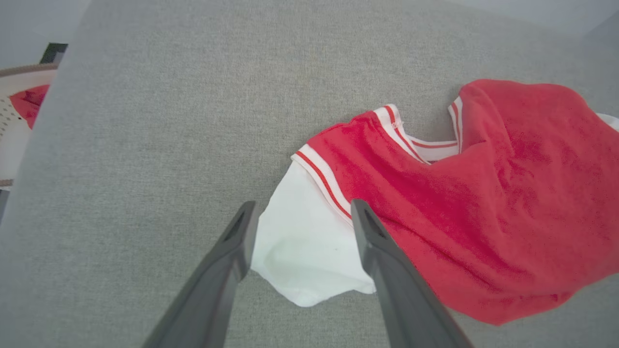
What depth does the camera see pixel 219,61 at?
0.236 m

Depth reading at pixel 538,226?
0.180 m

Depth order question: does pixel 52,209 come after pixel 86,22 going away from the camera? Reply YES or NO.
NO

